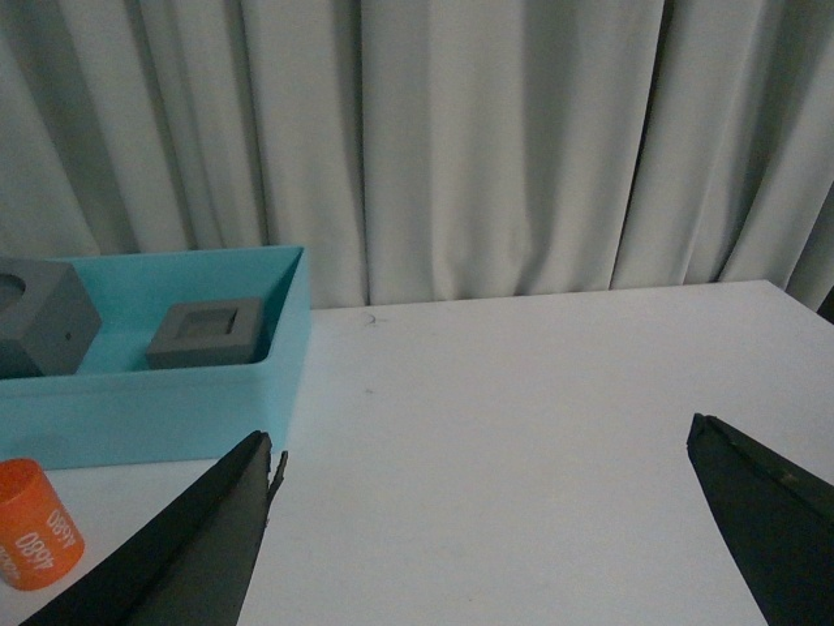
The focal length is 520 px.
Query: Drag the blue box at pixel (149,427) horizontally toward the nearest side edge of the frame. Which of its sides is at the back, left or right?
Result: right
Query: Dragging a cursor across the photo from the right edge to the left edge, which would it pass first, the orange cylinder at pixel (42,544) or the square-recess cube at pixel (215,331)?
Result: the square-recess cube
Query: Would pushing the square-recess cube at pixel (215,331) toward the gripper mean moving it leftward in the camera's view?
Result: no
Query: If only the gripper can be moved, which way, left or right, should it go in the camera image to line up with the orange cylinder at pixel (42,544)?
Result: left
